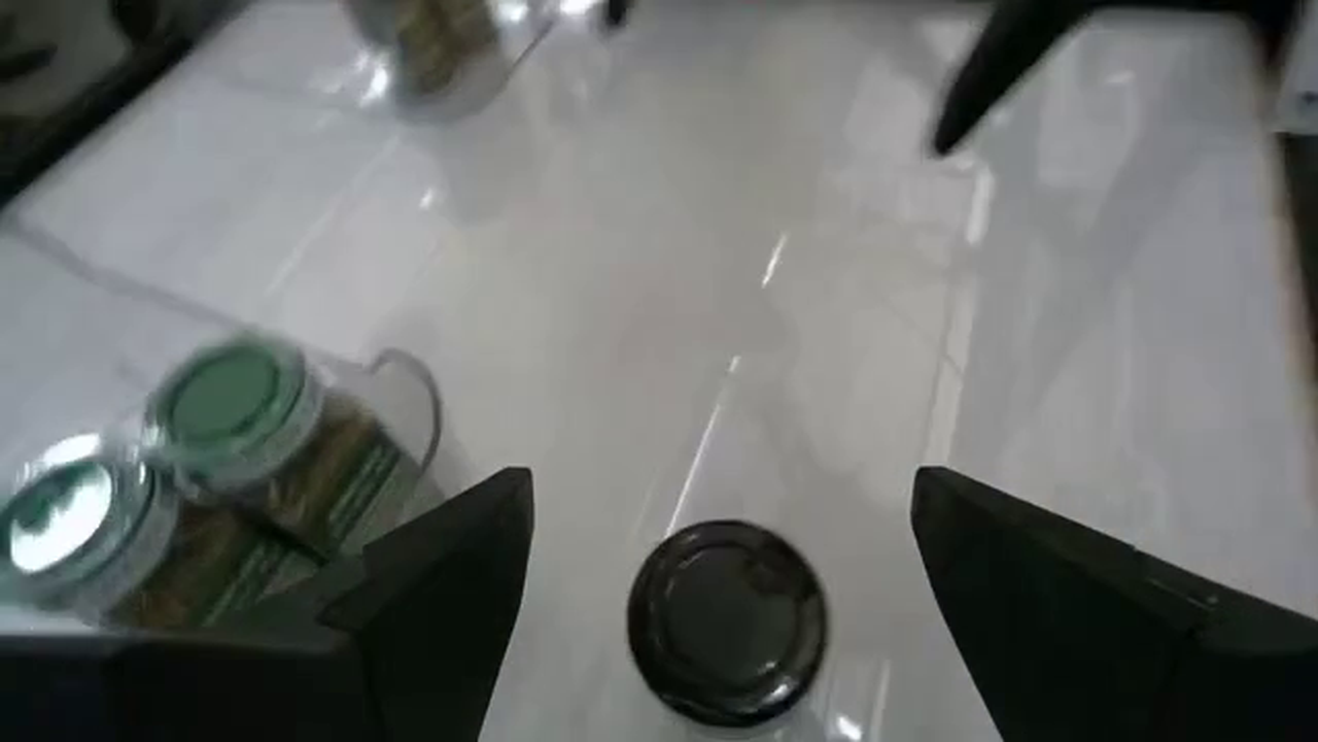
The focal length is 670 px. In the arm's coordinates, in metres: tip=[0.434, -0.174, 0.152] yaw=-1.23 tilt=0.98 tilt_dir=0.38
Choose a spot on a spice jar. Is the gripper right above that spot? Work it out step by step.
Spice jar: at (276, 450)
Going straight down, the gripper lands at: (722, 686)
Error right in the picture ≈ -0.118 m
Error up in the picture ≈ 0.040 m
Picture right, in the arm's axes = (cos(yaw), sin(yaw)) = (cos(-1.23), sin(-1.23)) = (0.334, -0.942)
Picture up, in the arm's axes = (-sin(yaw), cos(yaw)) = (0.942, 0.334)
Move = error right × picture right + error up × picture up = -0.118 × (0.334, -0.942) + 0.040 × (0.942, 0.334) = (-0.002, 0.125) m
Goal = tip + move = (0.434, -0.174) + (-0.002, 0.125) = (0.432, -0.049) m
Length of the move = √((-0.002)² + 0.125²) = 0.125 m
Lined up (within 0.02 m)? 0.125 ≥ 0.02, so no
